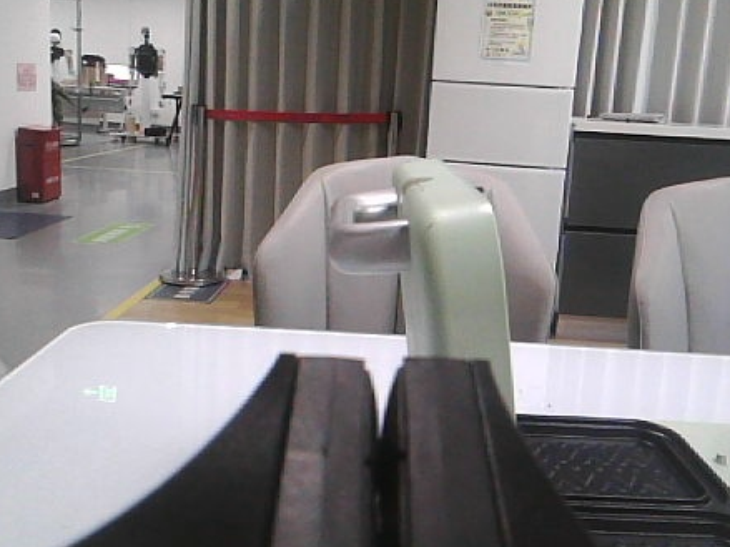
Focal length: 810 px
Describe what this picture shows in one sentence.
A black gripper is in front of a light green appliance with an upright lid and a black ridged plate on a white table, with chairs, a curtain and a lab-like room behind it.
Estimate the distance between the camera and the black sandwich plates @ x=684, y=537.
around 44.0 centimeters
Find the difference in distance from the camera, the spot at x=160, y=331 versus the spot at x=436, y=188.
around 54.0 centimeters
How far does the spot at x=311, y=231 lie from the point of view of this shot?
around 134.3 centimeters
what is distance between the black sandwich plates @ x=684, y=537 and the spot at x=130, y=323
around 66.2 centimeters
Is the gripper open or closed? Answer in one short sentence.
The gripper is nearly closed, with only a narrow gap between its fingers.
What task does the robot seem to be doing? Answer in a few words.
Approaching a light green appliance's handle
